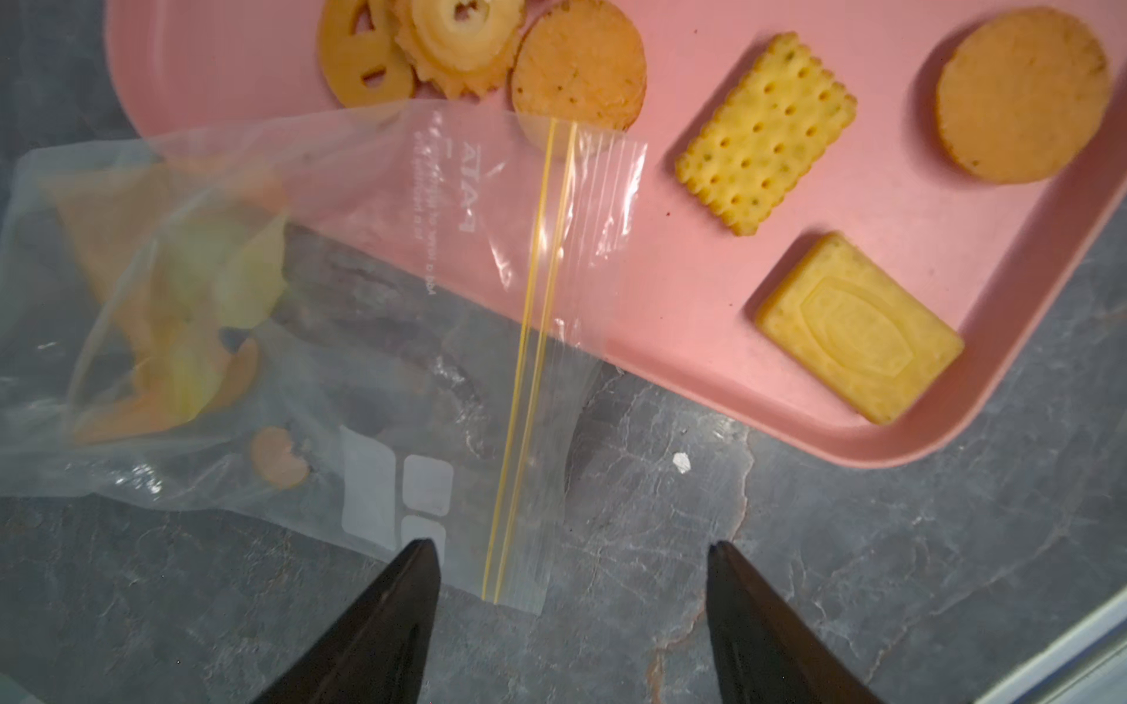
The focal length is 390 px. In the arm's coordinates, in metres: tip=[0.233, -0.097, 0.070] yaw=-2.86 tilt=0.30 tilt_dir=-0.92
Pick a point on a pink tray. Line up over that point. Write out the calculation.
Pink tray: at (984, 247)
Spot straight below the gripper: (584, 447)
Gap right in the picture ~ 0.128 m
Gap up in the picture ~ 0.070 m
Picture right, in the arm's axes = (cos(yaw), sin(yaw)) = (cos(-2.86), sin(-2.86)) = (-0.961, -0.278)
Picture up, in the arm's axes = (-sin(yaw), cos(yaw)) = (0.278, -0.961)
Move = gap right * picture right + gap up * picture up = 0.128 * (-0.961, -0.278) + 0.070 * (0.278, -0.961) = (-0.104, -0.103) m
Goal = tip + move = (0.233, -0.097) + (-0.104, -0.103) = (0.129, -0.200) m
Length of the move = sqrt((-0.104)**2 + (-0.103)**2) = 0.146 m
Lined up before moving (within 0.02 m)? 0.146 >= 0.02, so no
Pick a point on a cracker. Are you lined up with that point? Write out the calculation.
Cracker: at (776, 123)
Spot straight below the gripper: (584, 447)
Gap right in the picture ~ 0.057 m
Gap up in the picture ~ 0.104 m
Picture right, in the arm's axes = (cos(yaw), sin(yaw)) = (cos(-2.86), sin(-2.86)) = (-0.961, -0.278)
Picture up, in the arm's axes = (-sin(yaw), cos(yaw)) = (0.278, -0.961)
Move = gap right * picture right + gap up * picture up = 0.057 * (-0.961, -0.278) + 0.104 * (0.278, -0.961) = (-0.026, -0.116) m
Goal = tip + move = (0.233, -0.097) + (-0.026, -0.116) = (0.207, -0.213) m
Length of the move = sqrt((-0.026)**2 + (-0.116)**2) = 0.119 m
Lined up (within 0.02 m)? 0.119 >= 0.02, so no
